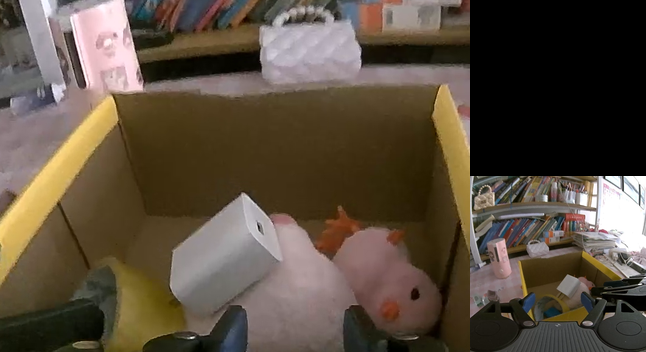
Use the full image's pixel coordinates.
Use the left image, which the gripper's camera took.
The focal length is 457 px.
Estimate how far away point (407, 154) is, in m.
0.307
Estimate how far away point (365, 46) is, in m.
0.625
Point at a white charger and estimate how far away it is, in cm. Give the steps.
Location: (225, 263)
Endpoints: (175, 298), (271, 221)
Apparent size = √((271 - 175)² + (298 - 221)²) = 123 px
Actual size ≈ 5.9 cm
Distance from the camera = focal length · actual size / apparent size = 457 · 5.9 / 123 = 21.9 cm
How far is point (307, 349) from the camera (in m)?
0.213
